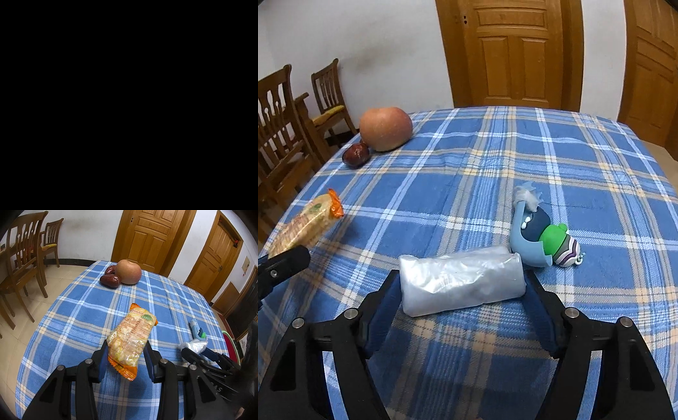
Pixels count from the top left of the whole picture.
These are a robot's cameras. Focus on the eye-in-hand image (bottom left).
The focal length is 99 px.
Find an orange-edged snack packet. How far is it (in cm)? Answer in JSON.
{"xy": [134, 332], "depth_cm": 11.1}
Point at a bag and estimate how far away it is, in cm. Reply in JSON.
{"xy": [195, 345], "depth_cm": 14.9}
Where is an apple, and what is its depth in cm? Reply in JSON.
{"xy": [129, 272], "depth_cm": 23.0}
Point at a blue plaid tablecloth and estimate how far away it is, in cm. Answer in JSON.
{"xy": [80, 315], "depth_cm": 16.5}
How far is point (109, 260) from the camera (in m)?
1.366
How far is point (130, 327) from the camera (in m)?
0.114
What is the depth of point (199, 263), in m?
1.179
